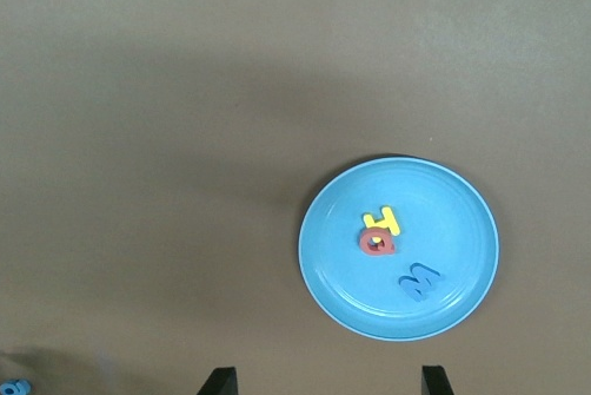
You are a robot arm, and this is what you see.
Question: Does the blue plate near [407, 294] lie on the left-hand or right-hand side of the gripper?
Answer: right

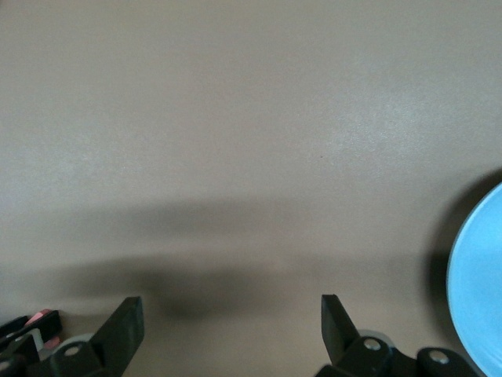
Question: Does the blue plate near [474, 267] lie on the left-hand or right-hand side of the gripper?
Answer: right

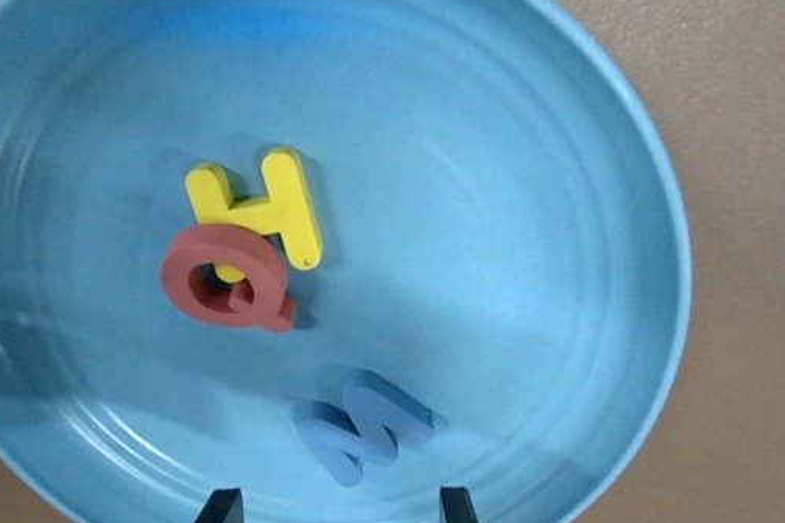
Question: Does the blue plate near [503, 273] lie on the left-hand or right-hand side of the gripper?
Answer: right

